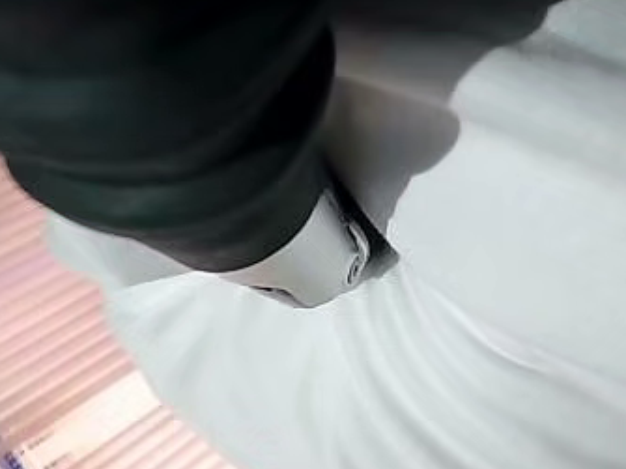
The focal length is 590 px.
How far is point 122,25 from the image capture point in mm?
79

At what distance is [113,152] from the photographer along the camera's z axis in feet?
0.316

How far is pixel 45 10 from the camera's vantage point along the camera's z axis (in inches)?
3.08

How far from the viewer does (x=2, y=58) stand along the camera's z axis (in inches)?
3.30

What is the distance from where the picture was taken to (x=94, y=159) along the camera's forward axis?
0.098m
